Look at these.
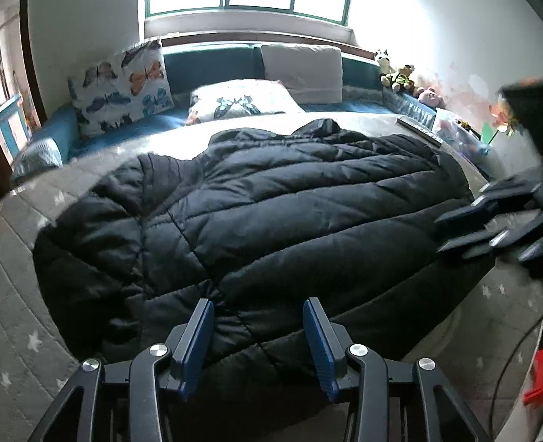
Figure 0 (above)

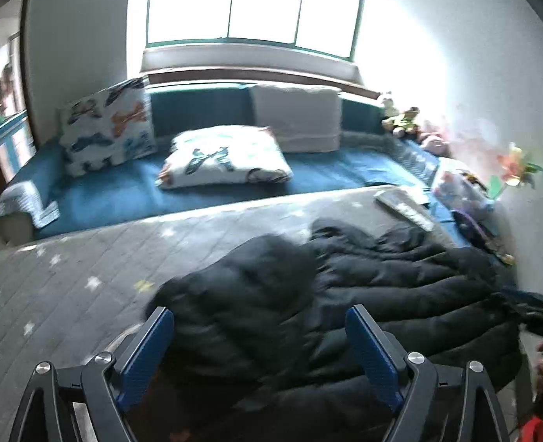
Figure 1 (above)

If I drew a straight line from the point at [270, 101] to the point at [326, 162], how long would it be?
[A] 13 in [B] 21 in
[B] 21 in
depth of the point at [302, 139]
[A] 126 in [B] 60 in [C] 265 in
[B] 60 in
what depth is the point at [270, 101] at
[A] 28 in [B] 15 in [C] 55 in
[C] 55 in
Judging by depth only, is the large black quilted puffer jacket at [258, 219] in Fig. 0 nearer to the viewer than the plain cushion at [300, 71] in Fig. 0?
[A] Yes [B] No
[A] Yes
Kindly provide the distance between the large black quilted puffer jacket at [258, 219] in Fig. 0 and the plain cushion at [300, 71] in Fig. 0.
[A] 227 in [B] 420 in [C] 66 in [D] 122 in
[C] 66 in
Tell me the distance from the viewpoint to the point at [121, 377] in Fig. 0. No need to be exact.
2 in
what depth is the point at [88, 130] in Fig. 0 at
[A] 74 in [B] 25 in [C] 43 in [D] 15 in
[C] 43 in
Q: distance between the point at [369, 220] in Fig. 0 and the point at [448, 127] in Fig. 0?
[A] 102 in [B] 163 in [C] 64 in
[C] 64 in
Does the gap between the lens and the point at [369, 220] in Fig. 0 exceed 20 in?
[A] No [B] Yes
[A] No
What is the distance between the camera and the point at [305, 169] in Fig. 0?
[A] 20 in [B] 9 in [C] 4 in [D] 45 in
[B] 9 in
